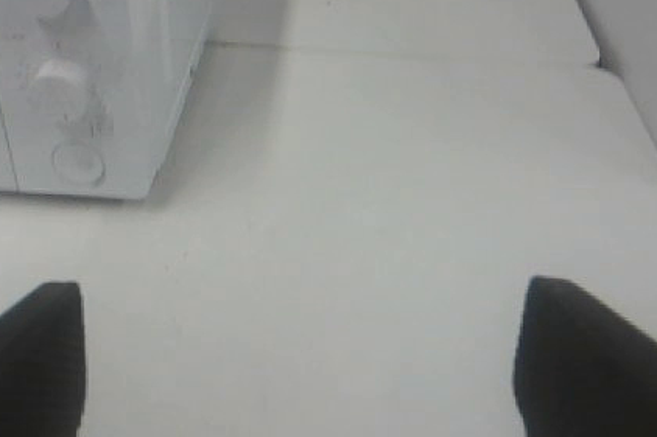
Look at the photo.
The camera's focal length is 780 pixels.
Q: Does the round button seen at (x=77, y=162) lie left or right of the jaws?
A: left
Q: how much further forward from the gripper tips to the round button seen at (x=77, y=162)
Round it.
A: about 39 centimetres
